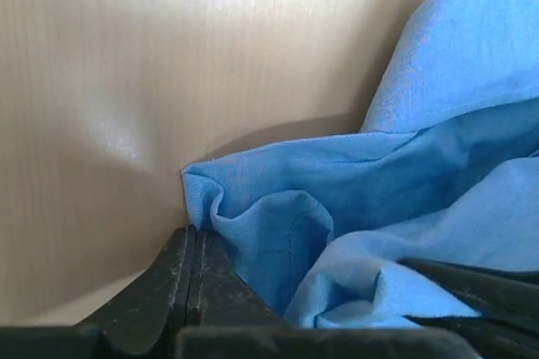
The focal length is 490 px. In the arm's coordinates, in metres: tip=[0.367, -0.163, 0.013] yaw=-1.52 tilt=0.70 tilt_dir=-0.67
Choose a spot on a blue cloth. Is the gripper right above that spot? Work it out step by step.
Blue cloth: at (478, 164)
Going straight down, the gripper lands at: (196, 233)
Error right in the picture: about 0.097 m
Error up in the picture: about 0.012 m
Picture right, in the arm's axes = (cos(yaw), sin(yaw)) = (cos(-1.52), sin(-1.52)) = (0.051, -0.999)
Picture up, in the arm's axes = (-sin(yaw), cos(yaw)) = (0.999, 0.051)
Move = error right * picture right + error up * picture up = 0.097 * (0.051, -0.999) + 0.012 * (0.999, 0.051) = (0.017, -0.096) m
Goal = tip + move = (0.367, -0.163) + (0.017, -0.096) = (0.384, -0.259) m
Length of the move = sqrt(0.017^2 + (-0.096)^2) = 0.097 m
Lined up (within 0.02 m)? 0.097 >= 0.02, so no
